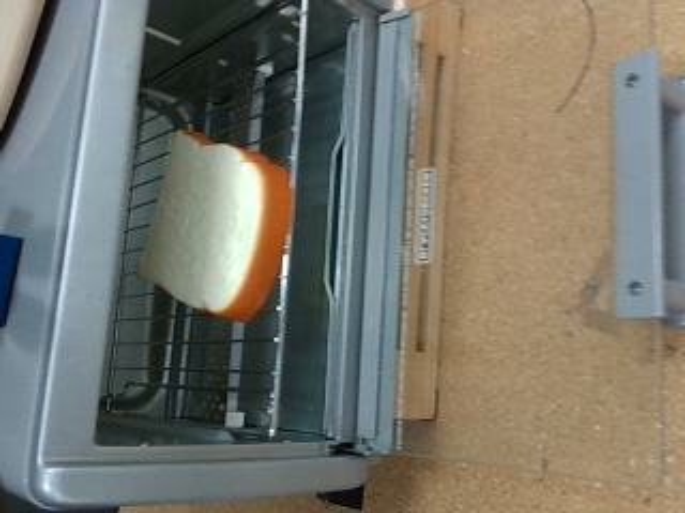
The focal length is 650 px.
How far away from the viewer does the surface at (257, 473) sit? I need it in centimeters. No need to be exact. 34cm
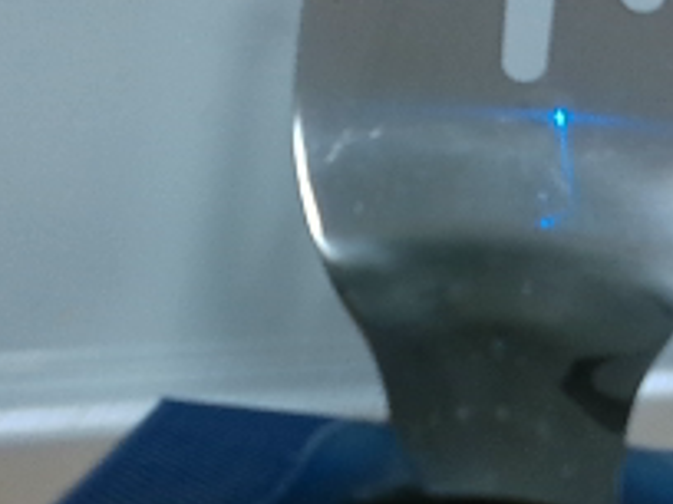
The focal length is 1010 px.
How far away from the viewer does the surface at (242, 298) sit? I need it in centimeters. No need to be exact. 17cm
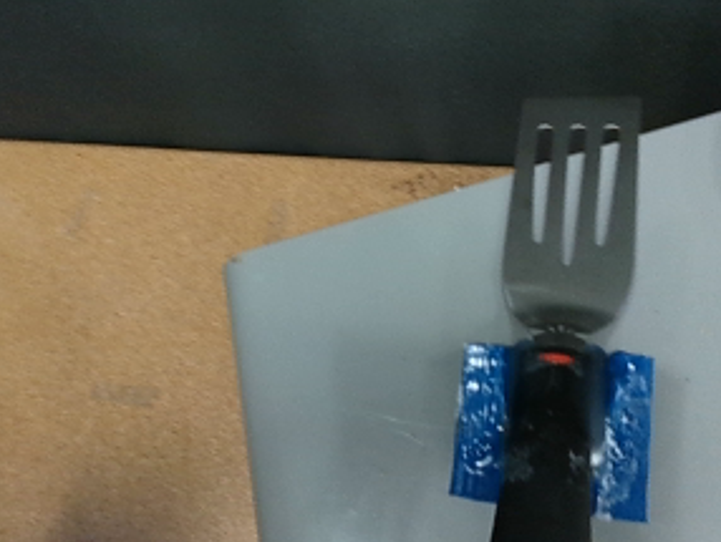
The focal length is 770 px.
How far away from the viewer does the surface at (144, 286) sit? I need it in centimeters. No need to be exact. 59cm
